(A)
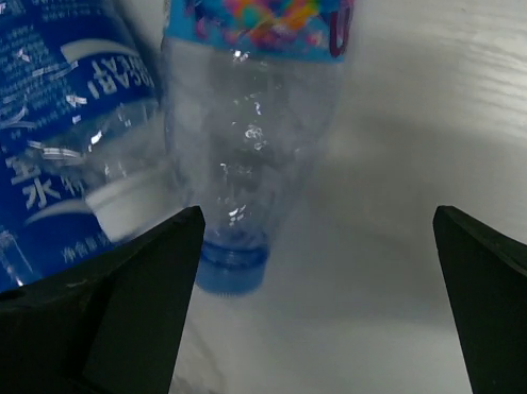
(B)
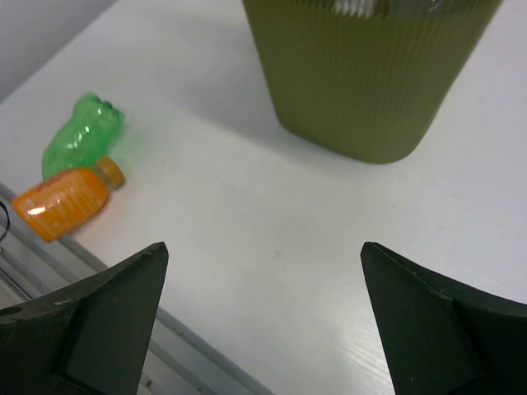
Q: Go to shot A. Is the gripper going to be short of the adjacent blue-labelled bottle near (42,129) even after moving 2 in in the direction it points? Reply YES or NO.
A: NO
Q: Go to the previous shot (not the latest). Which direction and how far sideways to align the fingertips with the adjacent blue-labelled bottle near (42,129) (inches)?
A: 4.0 in left or so.
